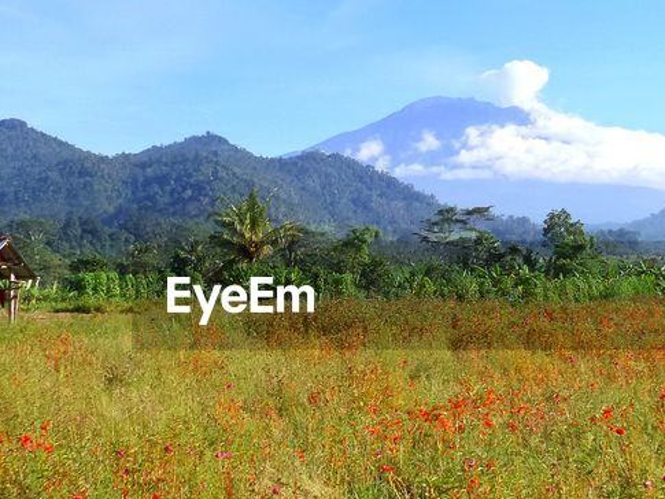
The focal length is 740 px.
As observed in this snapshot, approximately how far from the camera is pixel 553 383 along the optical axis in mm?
7368

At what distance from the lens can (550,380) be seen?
7.54 meters

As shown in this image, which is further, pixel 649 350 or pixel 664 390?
pixel 649 350

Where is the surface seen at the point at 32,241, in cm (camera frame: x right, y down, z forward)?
(-2348, -35, 6084)

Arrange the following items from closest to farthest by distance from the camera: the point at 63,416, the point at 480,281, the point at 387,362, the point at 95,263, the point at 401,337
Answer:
the point at 63,416 < the point at 387,362 < the point at 401,337 < the point at 480,281 < the point at 95,263

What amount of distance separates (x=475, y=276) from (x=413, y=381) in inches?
600

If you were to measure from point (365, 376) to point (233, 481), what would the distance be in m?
3.53

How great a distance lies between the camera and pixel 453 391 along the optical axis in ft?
23.6

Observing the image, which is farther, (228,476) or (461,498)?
(228,476)

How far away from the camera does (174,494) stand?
4.10 metres

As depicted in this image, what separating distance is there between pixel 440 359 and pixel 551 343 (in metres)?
2.28

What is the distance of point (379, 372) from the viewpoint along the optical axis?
26.3ft

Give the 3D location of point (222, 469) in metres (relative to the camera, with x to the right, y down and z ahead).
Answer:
(-0.66, 1.37, 4.54)

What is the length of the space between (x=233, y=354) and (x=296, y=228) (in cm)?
1619

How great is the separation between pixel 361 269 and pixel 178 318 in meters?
11.4

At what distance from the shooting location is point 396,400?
260 inches

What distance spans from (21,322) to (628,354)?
1265 centimetres

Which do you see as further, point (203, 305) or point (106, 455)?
point (203, 305)

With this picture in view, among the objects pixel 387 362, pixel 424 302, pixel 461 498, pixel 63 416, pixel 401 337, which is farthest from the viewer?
pixel 424 302

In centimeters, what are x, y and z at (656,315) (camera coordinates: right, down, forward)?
(582, 121, 1265)

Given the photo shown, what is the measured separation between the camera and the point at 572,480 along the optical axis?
159 inches

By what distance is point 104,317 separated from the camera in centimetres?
1815

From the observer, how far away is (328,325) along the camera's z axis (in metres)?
13.2
